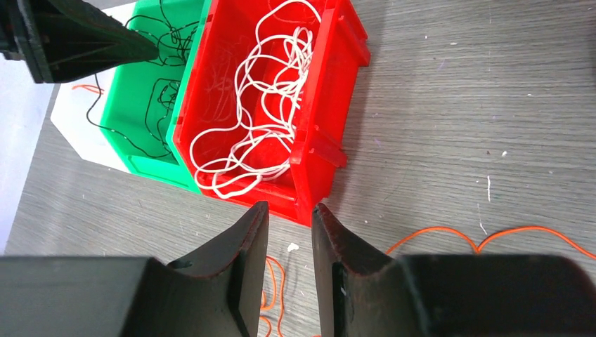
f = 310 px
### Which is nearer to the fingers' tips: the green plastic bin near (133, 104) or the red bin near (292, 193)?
The red bin is nearer.

